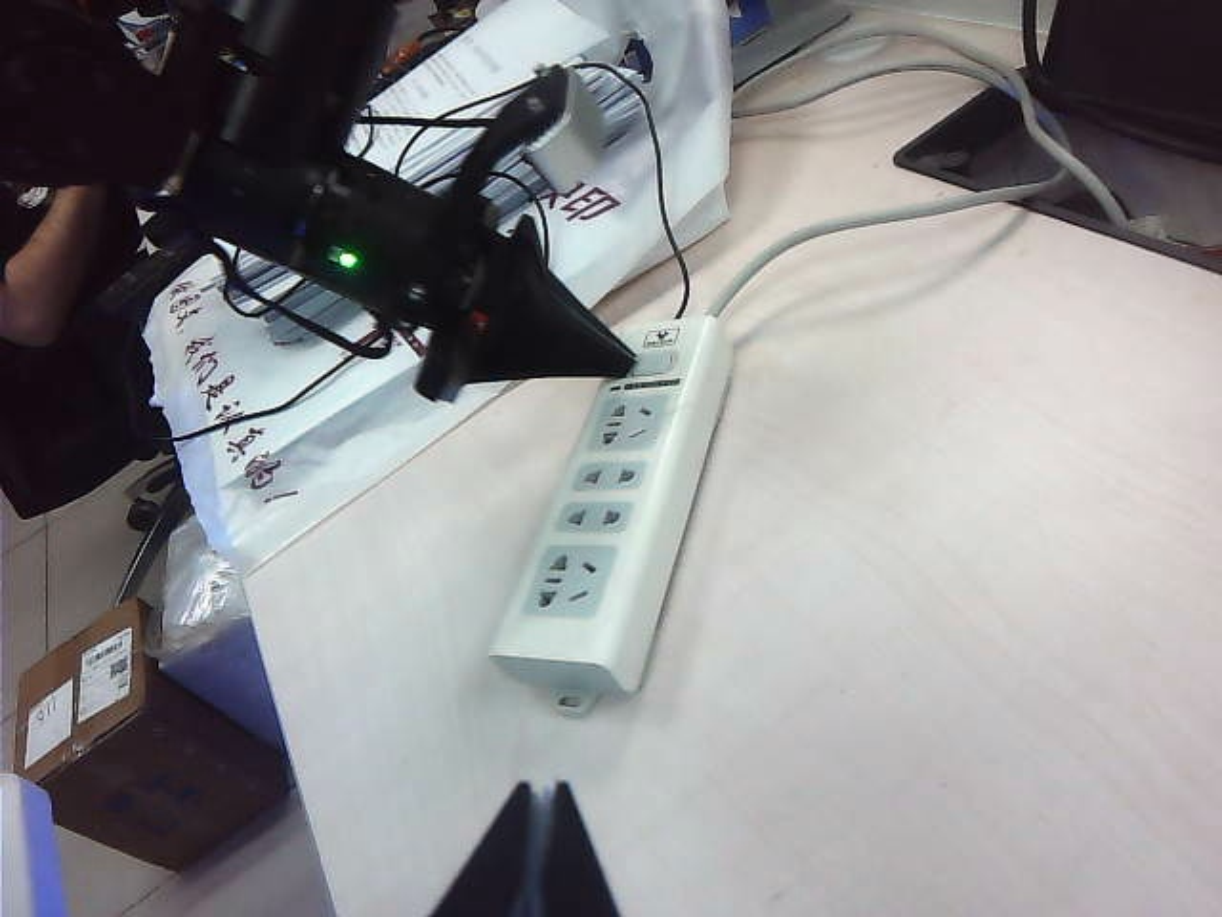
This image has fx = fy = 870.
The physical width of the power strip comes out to 2.3 inches.
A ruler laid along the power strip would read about 7.7 inches.
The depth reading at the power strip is 13.1 inches.
